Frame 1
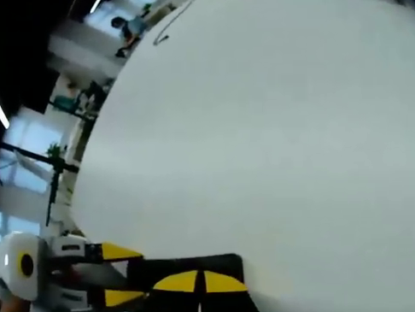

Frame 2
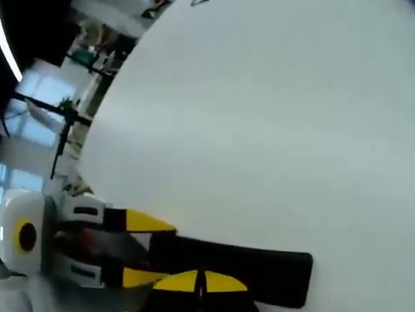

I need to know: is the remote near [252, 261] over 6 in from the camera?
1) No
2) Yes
1
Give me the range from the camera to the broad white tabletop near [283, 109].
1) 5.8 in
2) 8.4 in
1
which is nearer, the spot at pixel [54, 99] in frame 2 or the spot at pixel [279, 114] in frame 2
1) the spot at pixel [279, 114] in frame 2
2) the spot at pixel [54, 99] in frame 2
1
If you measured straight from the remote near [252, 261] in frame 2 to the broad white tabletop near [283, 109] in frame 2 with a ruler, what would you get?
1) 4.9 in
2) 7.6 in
1
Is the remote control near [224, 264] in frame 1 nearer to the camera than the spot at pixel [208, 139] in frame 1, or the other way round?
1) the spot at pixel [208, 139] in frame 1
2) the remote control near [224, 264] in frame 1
2
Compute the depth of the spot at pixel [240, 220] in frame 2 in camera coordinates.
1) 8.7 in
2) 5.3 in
2
